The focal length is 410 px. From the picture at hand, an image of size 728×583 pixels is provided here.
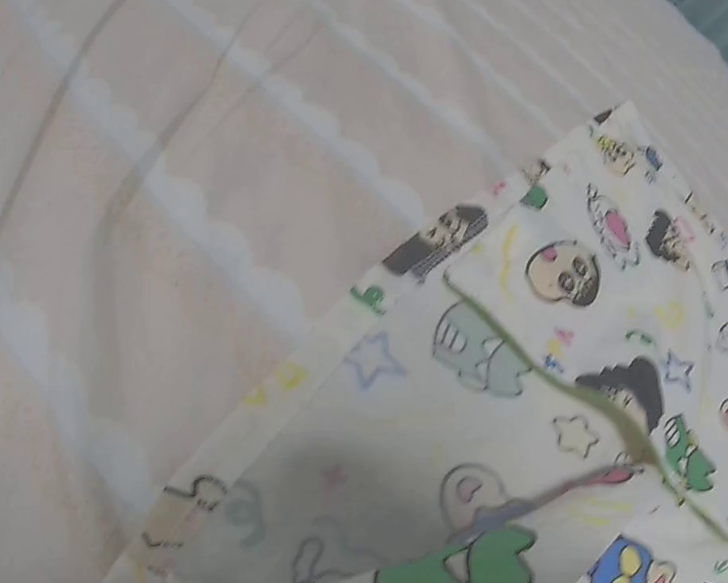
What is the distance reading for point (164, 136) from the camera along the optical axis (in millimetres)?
182

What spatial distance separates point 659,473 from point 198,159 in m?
0.25

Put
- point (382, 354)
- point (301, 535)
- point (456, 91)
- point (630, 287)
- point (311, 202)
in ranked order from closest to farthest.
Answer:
1. point (301, 535)
2. point (382, 354)
3. point (311, 202)
4. point (630, 287)
5. point (456, 91)

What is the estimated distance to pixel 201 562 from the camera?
0.11 metres

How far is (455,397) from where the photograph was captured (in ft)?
0.50

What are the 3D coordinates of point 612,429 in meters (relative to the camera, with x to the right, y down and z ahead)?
(0.110, 0.060, 0.155)

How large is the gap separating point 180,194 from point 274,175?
3.9 cm

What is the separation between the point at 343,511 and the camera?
12.1 cm

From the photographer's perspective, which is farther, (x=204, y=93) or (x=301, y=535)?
(x=204, y=93)

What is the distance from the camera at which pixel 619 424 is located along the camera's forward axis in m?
0.15

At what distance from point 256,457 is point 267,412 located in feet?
0.05

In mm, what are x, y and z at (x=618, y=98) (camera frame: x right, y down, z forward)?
(224, -199, 336)

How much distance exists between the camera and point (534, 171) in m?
0.23

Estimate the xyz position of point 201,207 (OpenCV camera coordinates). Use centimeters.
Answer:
(-6.5, -3.4, 16.9)

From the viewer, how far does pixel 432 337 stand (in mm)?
162

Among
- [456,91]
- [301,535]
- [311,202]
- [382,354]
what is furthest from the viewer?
[456,91]

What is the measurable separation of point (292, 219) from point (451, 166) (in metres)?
0.09

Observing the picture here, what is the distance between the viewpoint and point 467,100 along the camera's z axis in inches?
9.85

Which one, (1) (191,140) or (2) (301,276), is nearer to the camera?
(2) (301,276)

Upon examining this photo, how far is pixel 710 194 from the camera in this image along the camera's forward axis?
0.32m

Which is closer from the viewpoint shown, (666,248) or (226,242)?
(226,242)

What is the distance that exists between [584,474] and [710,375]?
0.437ft

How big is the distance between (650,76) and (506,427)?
50.6 cm
